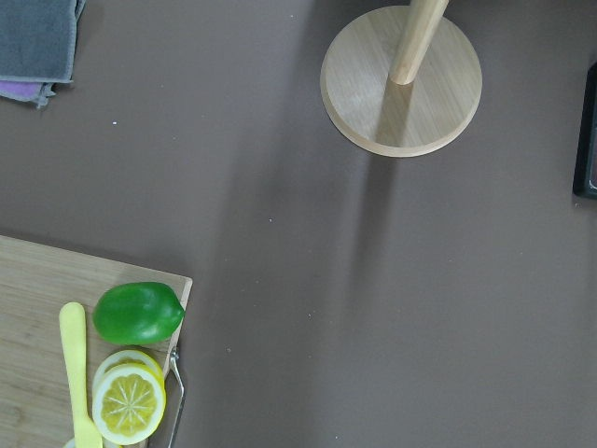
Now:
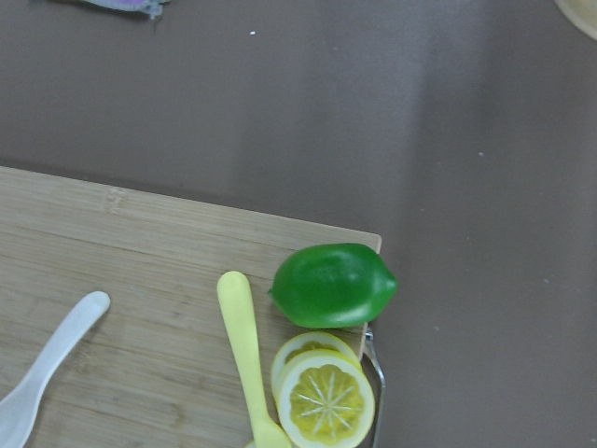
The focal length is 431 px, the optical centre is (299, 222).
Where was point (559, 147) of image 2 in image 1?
[324, 219]
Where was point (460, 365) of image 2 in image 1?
[243, 379]
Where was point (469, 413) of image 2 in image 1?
[248, 417]
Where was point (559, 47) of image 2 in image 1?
[328, 148]
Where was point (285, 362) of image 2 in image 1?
[104, 373]
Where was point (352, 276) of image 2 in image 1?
[145, 305]
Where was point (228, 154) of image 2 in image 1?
[85, 211]
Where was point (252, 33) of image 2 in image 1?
[114, 123]
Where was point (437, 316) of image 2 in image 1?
[230, 341]
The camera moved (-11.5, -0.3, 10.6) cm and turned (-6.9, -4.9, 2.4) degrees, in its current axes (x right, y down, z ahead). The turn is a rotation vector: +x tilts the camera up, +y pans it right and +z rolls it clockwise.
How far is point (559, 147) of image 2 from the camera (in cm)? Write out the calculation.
Same point in image 1: (324, 219)
Lens distortion: small
With the camera's turn undone = (324, 219) rotated by (6.9, 4.9, -2.4) degrees = (360, 165)
Shift in x = 360 - 559 = -199 px
Pixels from centre = 360 - 299 = 61 px
Depth = (focal length * move right - pixels from centre * move ahead) / shift = (431 * (-11.5) - 61 * 10.6) / (-199) = (-4956.5 - 646.6) / (-199) = -5603.1 / (-199) = 28.2 cm
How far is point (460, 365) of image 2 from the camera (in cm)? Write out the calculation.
Same point in image 1: (243, 379)
Lens distortion: small
With the camera's turn undone = (243, 379) rotated by (6.9, 4.9, -2.4) degrees = (287, 323)
Shift in x = 287 - 460 = -173 px
Pixels from centre = 287 - 299 = -12 px
Depth = (focal length * move right - pixels from centre * move ahead) / shift = (431 * (-11.5) - (-12) * 10.6) / (-173) = (-4956.5 - (-127.2)) / (-173) = -4829.3 / (-173) = 27.9 cm
